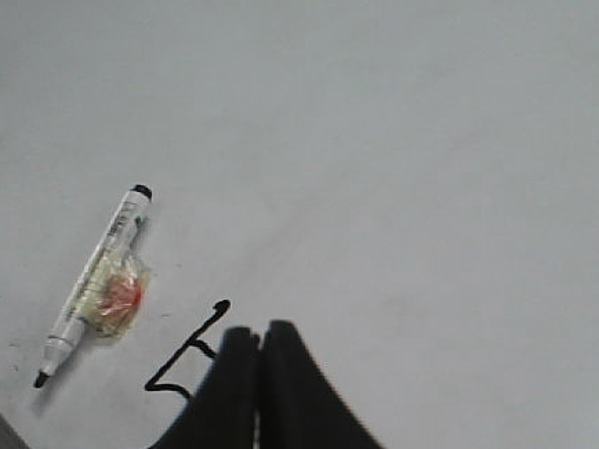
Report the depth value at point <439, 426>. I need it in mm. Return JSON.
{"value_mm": 302}
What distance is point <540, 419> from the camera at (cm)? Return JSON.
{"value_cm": 29.2}
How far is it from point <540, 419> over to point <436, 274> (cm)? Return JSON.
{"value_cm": 8.4}
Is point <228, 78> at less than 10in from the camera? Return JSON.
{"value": false}
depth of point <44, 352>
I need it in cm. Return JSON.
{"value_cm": 37.9}
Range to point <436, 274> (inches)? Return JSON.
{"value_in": 13.7}
